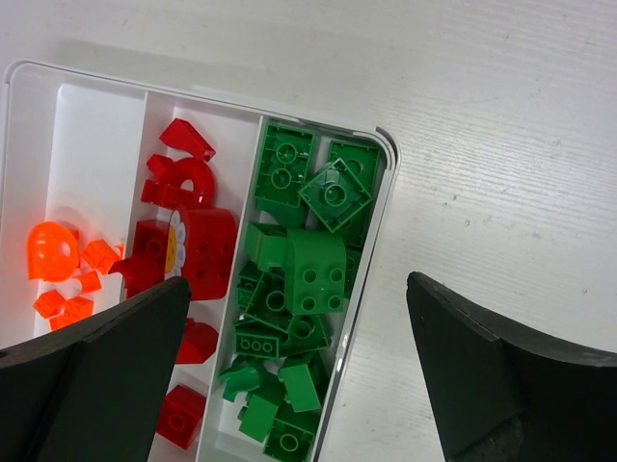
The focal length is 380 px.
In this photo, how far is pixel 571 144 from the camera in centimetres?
23.3

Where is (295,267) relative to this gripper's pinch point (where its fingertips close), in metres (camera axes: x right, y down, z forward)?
(-0.003, -0.001, 0.063)

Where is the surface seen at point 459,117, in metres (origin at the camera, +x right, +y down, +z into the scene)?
(0.096, -0.074, 0.243)

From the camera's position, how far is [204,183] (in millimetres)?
260

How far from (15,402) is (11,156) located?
0.906ft

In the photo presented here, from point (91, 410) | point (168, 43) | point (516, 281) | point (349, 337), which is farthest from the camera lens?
point (168, 43)

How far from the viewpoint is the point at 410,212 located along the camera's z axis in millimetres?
256

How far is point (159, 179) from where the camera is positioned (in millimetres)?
255

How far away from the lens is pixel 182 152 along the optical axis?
272mm

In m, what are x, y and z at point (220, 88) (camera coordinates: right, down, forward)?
(-0.064, -0.104, 0.271)

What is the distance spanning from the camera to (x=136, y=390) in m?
0.10

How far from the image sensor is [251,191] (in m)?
0.24

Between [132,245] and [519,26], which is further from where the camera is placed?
[132,245]

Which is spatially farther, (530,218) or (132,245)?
(132,245)

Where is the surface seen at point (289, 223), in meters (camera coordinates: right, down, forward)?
(-0.013, -0.006, 0.247)

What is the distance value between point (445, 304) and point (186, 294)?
9.6 cm

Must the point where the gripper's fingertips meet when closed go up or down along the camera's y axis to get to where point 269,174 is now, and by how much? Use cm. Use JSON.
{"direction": "up", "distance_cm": 5.6}

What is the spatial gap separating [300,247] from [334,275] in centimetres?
2.5

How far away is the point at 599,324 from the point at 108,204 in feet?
1.17

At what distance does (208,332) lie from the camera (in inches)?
11.03

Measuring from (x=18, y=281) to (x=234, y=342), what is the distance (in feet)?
0.61

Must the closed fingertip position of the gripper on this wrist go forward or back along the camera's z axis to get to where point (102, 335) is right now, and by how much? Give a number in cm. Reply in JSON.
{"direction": "back", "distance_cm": 6.0}

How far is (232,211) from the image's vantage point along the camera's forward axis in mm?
271

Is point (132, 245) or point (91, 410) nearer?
point (91, 410)

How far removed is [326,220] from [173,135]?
12.2 centimetres

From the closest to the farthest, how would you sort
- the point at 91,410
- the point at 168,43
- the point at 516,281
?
the point at 91,410 < the point at 516,281 < the point at 168,43

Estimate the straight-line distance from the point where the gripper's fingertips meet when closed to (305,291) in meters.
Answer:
0.07
